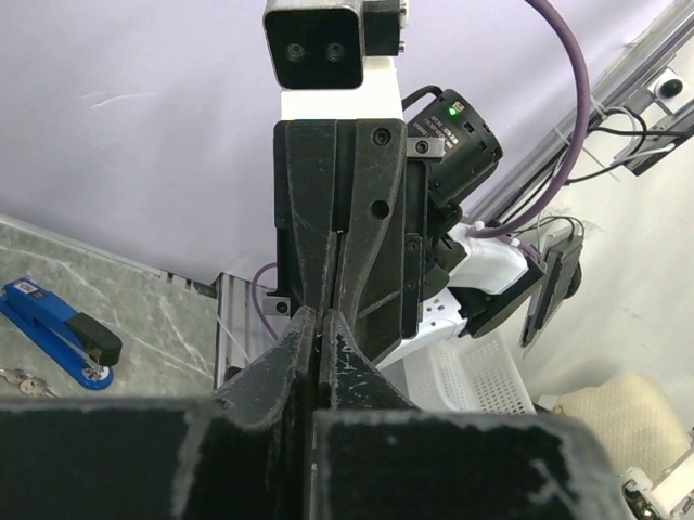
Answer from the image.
nearest to cam (the point at (x=91, y=148)|the blue stapler seen at (x=58, y=329)) ... The blue stapler seen at (x=58, y=329)
camera depth of the point at (x=48, y=145) ... 0.59 m
the point at (x=215, y=197) z-depth ... 0.68 m
lens-to-point at (x=652, y=328) distance ... 1.61 m
the point at (x=605, y=208) vs the point at (x=300, y=328) nearer ... The point at (x=300, y=328)
the point at (x=685, y=354) camera distance ... 1.81 m
the blue stapler seen at (x=58, y=329)–the point at (x=652, y=328) distance ... 1.76 m
